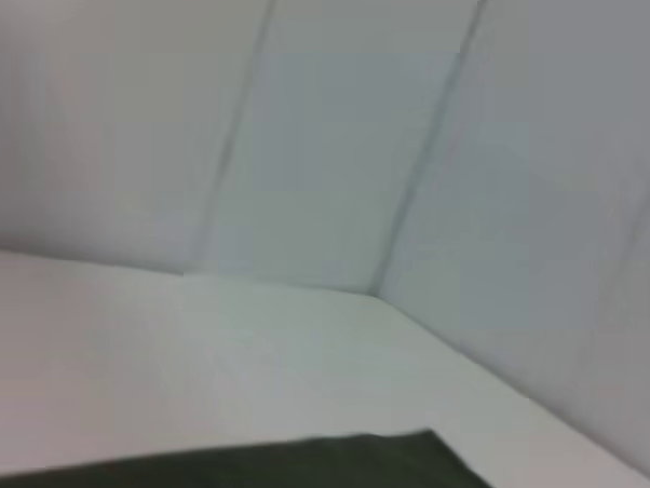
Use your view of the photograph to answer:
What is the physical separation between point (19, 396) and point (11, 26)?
0.42 metres

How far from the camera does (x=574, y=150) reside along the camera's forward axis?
0.94 m

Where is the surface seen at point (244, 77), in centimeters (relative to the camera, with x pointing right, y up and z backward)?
(-10.7, 22.3, -88.0)

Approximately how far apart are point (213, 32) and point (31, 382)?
49.4cm

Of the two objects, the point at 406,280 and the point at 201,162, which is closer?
the point at 201,162

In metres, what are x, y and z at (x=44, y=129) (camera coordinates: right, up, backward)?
(-0.325, 0.134, -0.766)

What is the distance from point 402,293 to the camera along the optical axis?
1.15m

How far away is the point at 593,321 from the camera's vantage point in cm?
89.8

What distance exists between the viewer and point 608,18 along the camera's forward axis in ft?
3.01

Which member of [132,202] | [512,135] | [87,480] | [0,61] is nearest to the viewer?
[87,480]

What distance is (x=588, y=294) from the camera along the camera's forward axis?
2.968 ft

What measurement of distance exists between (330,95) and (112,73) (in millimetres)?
318

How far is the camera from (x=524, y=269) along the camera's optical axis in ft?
3.22

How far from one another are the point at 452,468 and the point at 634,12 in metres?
0.65

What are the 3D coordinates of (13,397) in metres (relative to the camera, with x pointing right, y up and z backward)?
(-0.241, -0.119, -0.510)

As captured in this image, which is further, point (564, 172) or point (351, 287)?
point (351, 287)

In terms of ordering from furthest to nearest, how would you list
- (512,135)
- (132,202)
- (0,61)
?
(512,135), (132,202), (0,61)

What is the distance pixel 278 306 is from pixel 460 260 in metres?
0.32

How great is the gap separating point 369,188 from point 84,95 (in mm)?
469

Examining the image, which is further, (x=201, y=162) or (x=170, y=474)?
(x=201, y=162)

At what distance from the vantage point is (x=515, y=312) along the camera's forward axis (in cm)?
98.5

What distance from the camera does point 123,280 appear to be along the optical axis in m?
0.82

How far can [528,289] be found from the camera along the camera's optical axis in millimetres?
973
